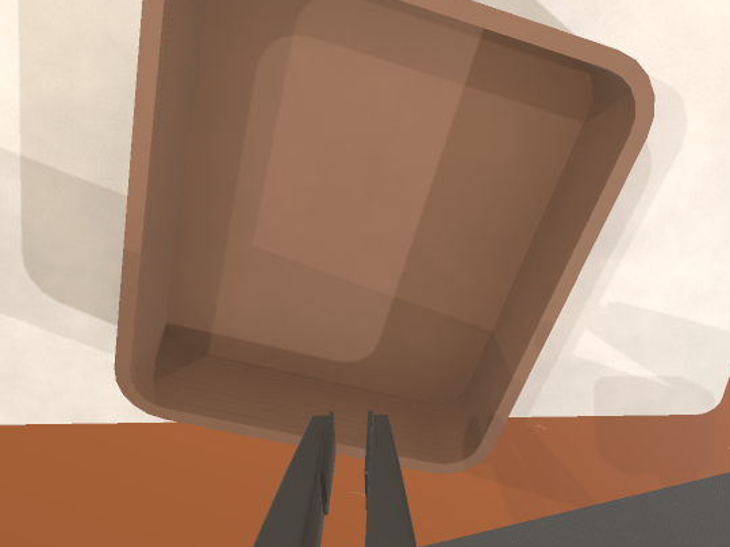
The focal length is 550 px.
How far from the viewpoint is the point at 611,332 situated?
11.05 inches

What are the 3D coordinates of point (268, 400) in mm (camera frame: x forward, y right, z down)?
(273, -47, 63)

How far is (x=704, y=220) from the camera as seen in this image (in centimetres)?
25.1

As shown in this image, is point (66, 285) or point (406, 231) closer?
point (406, 231)

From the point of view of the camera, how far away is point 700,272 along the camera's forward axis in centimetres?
26.3

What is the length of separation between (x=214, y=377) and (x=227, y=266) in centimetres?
5.7

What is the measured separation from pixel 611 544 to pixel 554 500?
1587mm

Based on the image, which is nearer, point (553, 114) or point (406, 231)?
point (553, 114)

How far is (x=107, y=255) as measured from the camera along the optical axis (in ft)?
0.890

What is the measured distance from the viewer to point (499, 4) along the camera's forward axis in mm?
214

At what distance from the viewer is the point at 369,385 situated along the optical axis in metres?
0.298

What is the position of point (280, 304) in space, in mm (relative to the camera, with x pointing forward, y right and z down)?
(277, -42, 16)

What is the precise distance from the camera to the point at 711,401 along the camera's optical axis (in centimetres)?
29.9

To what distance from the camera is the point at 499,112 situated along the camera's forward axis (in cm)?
23.0

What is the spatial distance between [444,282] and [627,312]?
0.099 metres

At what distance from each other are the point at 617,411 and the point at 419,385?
0.116 metres

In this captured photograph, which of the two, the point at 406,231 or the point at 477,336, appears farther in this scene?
the point at 477,336
